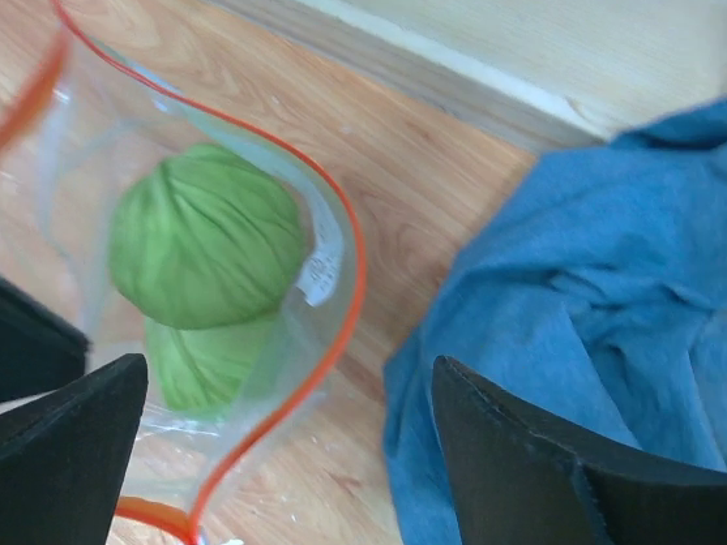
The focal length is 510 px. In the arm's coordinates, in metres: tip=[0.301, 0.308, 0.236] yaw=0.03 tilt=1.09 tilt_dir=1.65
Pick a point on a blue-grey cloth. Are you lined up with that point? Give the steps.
Blue-grey cloth: at (587, 300)
Going straight down, the gripper lands at: (331, 399)
Offset right in the picture ~ 0.137 m
Offset up in the picture ~ 0.045 m
Picture right, in the arm's axes = (cos(yaw), sin(yaw)) = (cos(0.03), sin(0.03)) = (1.000, 0.030)
Picture up, in the arm's axes = (-sin(yaw), cos(yaw)) = (-0.030, 1.000)
Move = offset right * picture right + offset up * picture up = 0.137 * (1.000, 0.030) + 0.045 * (-0.030, 1.000) = (0.136, 0.049) m
New position = tip + move = (0.301, 0.308) + (0.136, 0.049) = (0.437, 0.357) m
Distance to move = sqrt(0.136**2 + 0.049**2) = 0.145 m
Lined up (within 0.02 m)? 0.145 >= 0.02, so no
